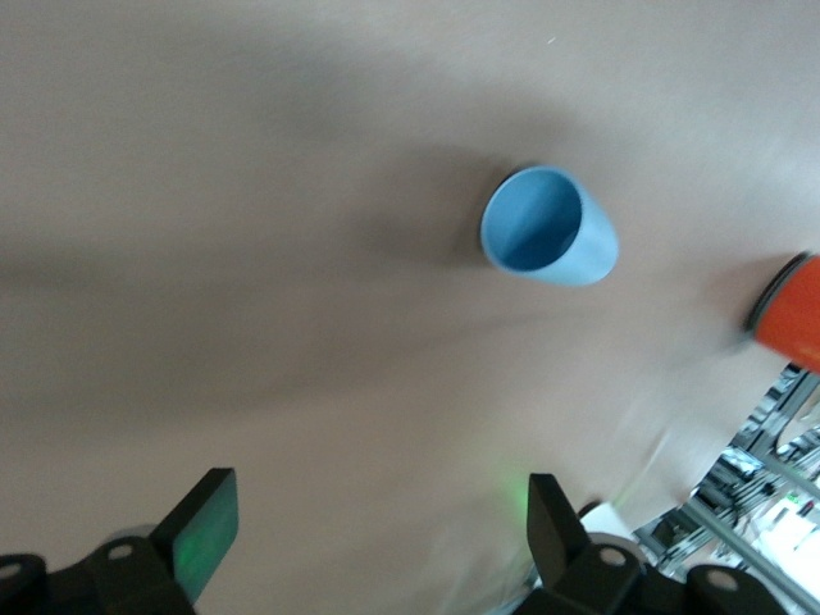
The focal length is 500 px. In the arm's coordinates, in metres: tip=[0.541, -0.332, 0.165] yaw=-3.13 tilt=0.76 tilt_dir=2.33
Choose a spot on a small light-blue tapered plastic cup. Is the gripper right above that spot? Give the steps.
Small light-blue tapered plastic cup: at (547, 233)
Going straight down, the gripper lands at: (232, 282)
Gap right in the picture ≈ 0.234 m
Gap up in the picture ≈ -0.029 m (measured in the arm's xy plane; from this camera angle, the point appears above the landing spot)
Picture right, in the arm's axes = (cos(yaw), sin(yaw)) = (cos(-3.13), sin(-3.13)) = (-1.000, -0.012)
Picture up, in the arm's axes = (-sin(yaw), cos(yaw)) = (0.012, -1.000)
Move = gap right × picture right + gap up × picture up = 0.234 × (-1.000, -0.012) + (-0.029) × (0.012, -1.000) = (-0.234, 0.026) m
New position = tip + move = (0.541, -0.332) + (-0.234, 0.026) = (0.307, -0.306) m
Length of the move = √((-0.234)² + 0.026²) = 0.235 m
Lined up (within 0.02 m)? 0.235 ≥ 0.02, so no
